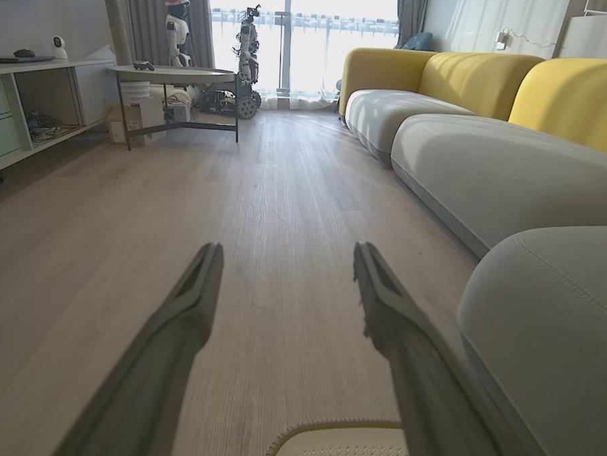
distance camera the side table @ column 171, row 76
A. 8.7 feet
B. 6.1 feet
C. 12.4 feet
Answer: B
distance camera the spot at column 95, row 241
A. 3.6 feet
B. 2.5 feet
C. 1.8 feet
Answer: A
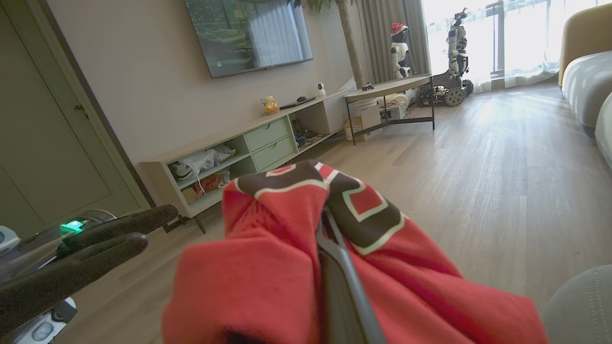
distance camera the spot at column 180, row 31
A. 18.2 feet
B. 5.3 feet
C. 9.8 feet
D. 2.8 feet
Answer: B
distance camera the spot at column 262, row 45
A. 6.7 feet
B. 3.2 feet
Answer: A
